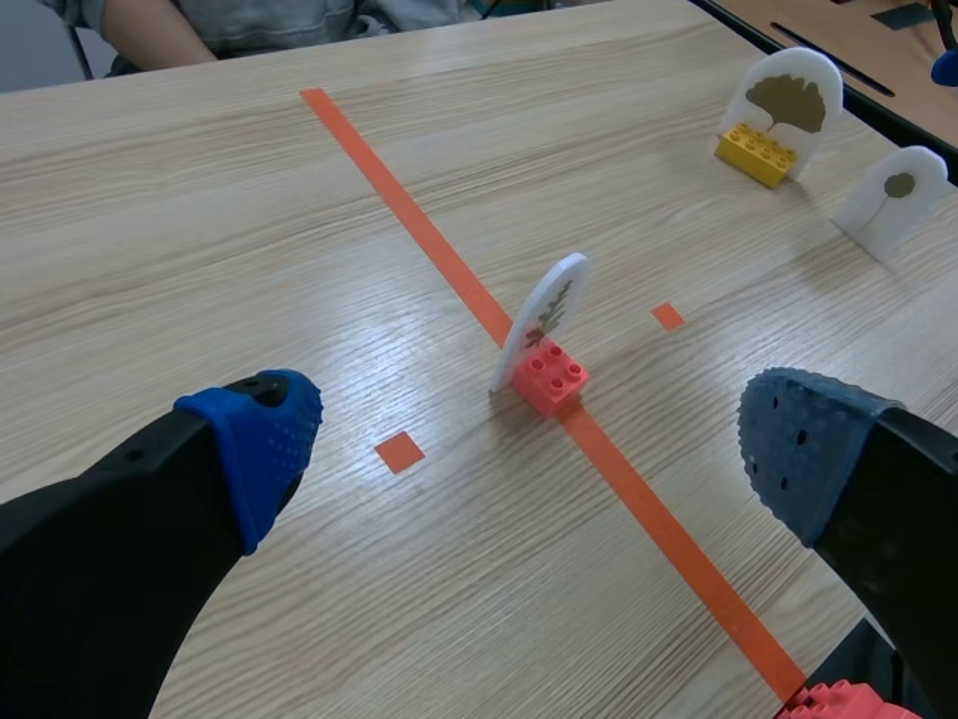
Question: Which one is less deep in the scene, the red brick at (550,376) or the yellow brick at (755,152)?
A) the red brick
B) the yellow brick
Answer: A

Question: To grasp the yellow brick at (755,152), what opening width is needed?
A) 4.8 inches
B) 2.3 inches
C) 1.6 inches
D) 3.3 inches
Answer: C

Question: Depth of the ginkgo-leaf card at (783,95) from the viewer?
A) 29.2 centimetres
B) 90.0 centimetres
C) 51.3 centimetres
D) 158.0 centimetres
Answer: C

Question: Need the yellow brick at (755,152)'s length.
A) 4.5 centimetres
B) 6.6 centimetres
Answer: B

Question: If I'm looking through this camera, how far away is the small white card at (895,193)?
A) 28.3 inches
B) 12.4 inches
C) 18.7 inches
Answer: C

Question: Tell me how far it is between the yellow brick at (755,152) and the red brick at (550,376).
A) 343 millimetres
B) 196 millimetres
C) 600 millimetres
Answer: A

